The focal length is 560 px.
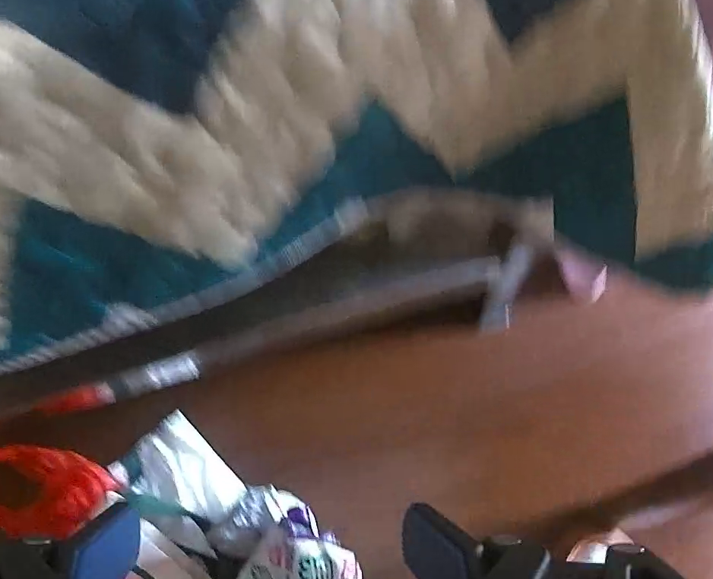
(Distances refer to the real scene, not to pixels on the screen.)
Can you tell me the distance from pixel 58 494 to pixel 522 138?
445 millimetres

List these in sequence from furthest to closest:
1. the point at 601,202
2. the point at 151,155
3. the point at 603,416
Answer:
the point at 603,416 → the point at 601,202 → the point at 151,155

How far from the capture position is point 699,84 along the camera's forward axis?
22.5 centimetres

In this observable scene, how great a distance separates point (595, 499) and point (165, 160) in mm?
440

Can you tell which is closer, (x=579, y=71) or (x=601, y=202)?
(x=579, y=71)

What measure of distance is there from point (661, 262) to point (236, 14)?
0.910 feet

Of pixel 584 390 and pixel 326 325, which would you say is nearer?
pixel 326 325

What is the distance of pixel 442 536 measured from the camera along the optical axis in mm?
101

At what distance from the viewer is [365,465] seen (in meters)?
0.456

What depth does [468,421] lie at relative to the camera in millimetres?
477

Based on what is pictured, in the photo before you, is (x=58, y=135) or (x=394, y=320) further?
(x=394, y=320)

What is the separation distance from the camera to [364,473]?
452mm

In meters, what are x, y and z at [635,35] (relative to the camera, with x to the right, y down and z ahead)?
(0.127, -0.117, 0.212)

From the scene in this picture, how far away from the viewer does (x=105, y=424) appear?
0.467 m

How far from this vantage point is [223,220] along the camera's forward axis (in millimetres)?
233

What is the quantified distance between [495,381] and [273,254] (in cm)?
29.4

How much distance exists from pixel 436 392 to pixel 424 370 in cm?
2.3

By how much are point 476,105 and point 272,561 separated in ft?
1.011

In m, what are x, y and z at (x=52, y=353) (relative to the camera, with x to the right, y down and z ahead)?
(-0.159, 0.030, 0.263)

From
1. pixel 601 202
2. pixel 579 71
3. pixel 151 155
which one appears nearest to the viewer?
pixel 151 155

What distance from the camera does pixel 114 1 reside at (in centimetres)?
15.7

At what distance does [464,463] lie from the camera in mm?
459

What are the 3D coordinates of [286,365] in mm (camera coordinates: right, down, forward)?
(-62, 68, 497)
